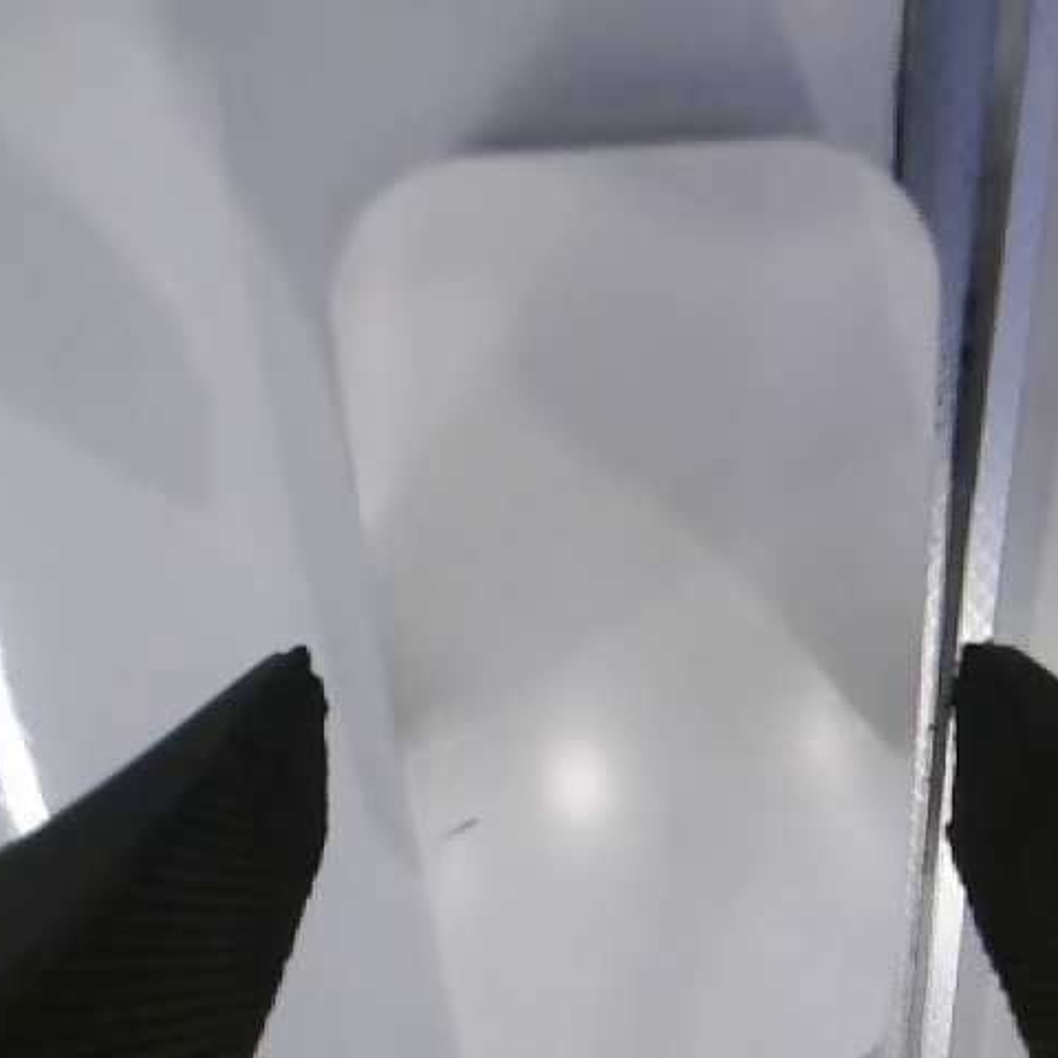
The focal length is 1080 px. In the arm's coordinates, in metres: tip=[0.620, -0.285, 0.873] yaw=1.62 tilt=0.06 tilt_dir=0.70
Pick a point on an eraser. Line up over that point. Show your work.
Eraser: pixel (642, 554)
Going straight down, the gripper lands at: (629, 644)
Error right in the image: about 0.002 m
Error up in the image: about 0.013 m
Image right, in the arm's axes = (cos(yaw), sin(yaw)) = (cos(1.62), sin(1.62)) = (-0.049, 0.999)
Image up, in the arm's axes = (-sin(yaw), cos(yaw)) = (-0.999, -0.049)
Move = error right * image right + error up * image up = 0.002 * (-0.049, 0.999) + 0.013 * (-0.999, -0.049) = (-0.013, 0.001) m
Target = tip + move = (0.620, -0.285) + (-0.013, 0.001) = (0.607, -0.284) m
Length of the move = sqrt((-0.013)^2 + 0.001^2) = 0.013 m
Lined up already (within 0.02 m)? 0.013 < 0.02, so yes
